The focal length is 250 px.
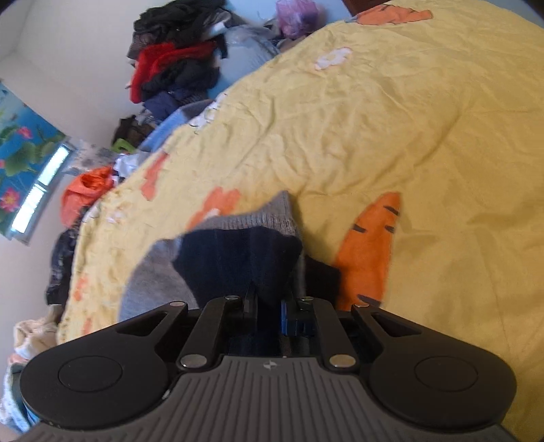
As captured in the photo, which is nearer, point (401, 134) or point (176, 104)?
point (401, 134)

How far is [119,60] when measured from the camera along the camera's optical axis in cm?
169.6

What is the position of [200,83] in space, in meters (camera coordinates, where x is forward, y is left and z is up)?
(1.356, 0.433, 0.908)

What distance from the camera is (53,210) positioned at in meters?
1.700

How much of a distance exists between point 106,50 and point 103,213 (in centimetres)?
210.8

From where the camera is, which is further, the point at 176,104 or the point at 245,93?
the point at 176,104

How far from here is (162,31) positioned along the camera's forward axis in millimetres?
1184

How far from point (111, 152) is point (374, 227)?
2559 millimetres

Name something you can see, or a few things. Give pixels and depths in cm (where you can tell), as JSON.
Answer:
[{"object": "grey ribbed hem", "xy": [258, 218]}, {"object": "yellow bedspread", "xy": [374, 119], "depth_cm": 20.6}]

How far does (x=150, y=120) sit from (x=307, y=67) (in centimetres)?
148.5

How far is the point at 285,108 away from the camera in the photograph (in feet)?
1.037

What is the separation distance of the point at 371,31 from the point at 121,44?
2410 millimetres

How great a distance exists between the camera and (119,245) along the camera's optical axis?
1.597 feet

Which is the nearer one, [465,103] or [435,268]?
[435,268]

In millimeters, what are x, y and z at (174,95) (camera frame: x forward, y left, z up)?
(1337, 586, 824)

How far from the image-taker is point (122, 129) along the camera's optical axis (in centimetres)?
220.3

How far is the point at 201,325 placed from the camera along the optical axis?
7.5 cm

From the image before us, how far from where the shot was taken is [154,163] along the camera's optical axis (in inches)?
23.10
